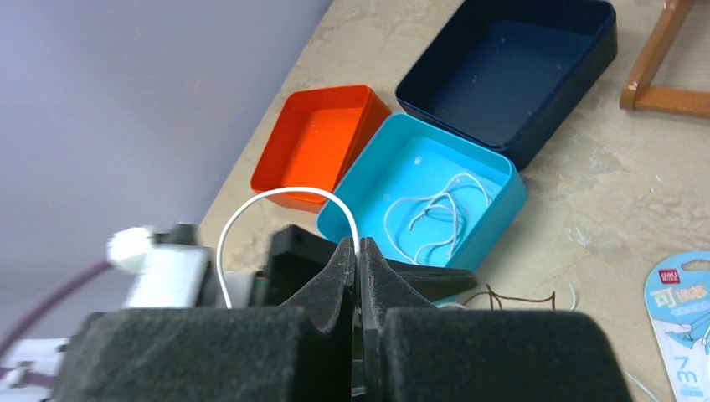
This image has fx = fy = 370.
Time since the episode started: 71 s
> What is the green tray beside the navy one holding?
It's light blue, not green, and holds a white cord
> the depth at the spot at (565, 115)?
around 38.5 centimetres
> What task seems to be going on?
Sorting cables or cords into trays
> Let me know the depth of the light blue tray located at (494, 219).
around 35.5 centimetres
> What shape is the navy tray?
Rectangular, open-topped box
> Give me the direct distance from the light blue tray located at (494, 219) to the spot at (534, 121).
around 10.3 centimetres
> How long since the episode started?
71 s
